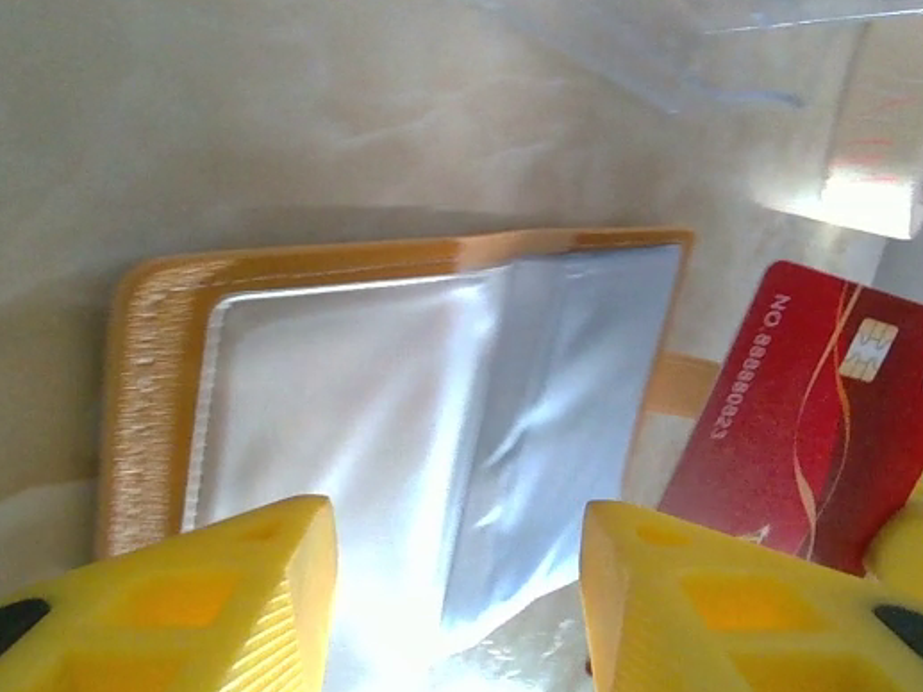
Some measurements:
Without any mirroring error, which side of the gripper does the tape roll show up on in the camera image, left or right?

right

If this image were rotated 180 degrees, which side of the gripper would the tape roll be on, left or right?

left

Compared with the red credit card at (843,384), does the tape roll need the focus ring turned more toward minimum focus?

no

